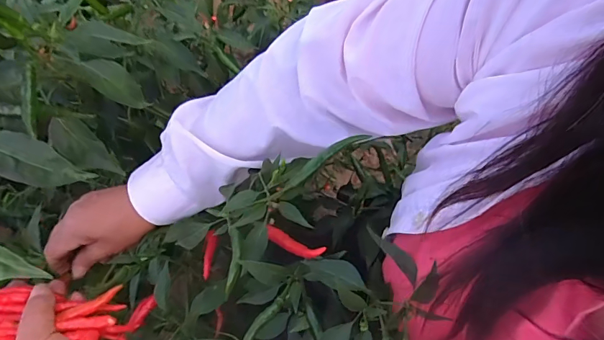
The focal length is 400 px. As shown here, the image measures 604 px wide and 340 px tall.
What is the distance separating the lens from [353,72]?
28.7cm

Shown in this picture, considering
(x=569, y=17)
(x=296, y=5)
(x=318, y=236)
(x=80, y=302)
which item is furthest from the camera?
(x=296, y=5)

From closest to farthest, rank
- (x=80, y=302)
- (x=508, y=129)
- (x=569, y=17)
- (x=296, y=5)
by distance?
(x=569, y=17)
(x=508, y=129)
(x=80, y=302)
(x=296, y=5)

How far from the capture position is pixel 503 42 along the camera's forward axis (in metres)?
0.207

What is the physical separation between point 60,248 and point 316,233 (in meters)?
0.260

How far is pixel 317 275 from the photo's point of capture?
31.4 centimetres

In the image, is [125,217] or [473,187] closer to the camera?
[473,187]

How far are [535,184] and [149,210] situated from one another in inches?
13.17

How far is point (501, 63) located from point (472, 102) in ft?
0.085

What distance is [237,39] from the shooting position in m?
0.494

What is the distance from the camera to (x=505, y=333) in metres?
0.213

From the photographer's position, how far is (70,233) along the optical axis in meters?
0.386

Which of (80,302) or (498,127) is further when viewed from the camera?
(80,302)

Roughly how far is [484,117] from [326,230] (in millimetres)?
267

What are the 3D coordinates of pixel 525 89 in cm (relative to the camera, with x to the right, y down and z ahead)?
(10.9, -3.9, 19.7)

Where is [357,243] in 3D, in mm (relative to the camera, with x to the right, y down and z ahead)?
(56, 74, 408)

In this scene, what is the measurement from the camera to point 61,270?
1.330 ft

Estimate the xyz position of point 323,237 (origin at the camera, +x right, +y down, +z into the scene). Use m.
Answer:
(0.025, 0.076, 0.455)

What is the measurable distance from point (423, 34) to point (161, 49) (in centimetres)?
28.0

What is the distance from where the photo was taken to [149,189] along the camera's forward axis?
394 millimetres

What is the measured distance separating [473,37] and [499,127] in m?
0.052

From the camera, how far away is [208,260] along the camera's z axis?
369 millimetres

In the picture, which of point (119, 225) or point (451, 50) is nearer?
point (451, 50)
